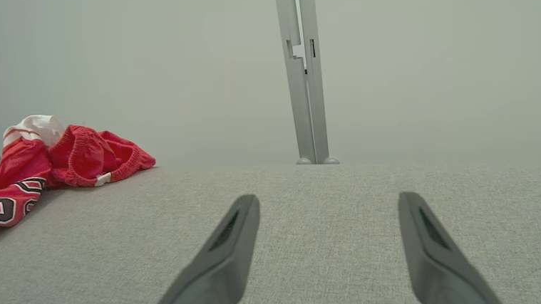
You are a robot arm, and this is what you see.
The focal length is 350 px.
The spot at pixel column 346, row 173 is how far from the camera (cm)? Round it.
45 cm
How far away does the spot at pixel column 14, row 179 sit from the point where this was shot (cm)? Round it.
49 cm
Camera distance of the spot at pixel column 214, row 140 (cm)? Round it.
89 cm
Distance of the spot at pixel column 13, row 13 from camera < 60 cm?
no
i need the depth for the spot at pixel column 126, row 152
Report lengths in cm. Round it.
57 cm
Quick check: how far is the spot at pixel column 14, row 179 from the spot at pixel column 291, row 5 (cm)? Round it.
54 cm
